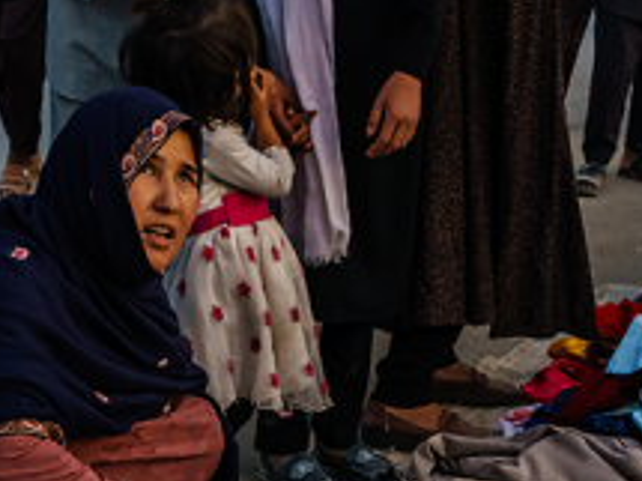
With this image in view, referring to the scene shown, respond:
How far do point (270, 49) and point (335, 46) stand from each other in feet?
0.45

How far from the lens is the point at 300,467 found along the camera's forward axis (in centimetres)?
331

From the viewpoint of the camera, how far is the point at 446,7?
330 centimetres

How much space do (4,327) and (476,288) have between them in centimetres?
143

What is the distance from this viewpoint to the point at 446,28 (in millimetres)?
3375

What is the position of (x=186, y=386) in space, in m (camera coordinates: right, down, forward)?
(-0.22, 0.25, 2.62)

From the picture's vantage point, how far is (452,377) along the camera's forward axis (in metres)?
3.94

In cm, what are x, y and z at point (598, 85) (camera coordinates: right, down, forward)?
(110, -62, 598)

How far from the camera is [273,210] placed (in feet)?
10.6

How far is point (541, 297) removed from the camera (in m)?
3.52

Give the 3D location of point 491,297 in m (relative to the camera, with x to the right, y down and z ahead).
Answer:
(0.39, 0.13, 3.49)

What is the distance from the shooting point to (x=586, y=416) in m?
3.53

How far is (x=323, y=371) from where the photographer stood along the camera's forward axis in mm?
3350

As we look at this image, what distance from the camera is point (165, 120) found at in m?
2.46
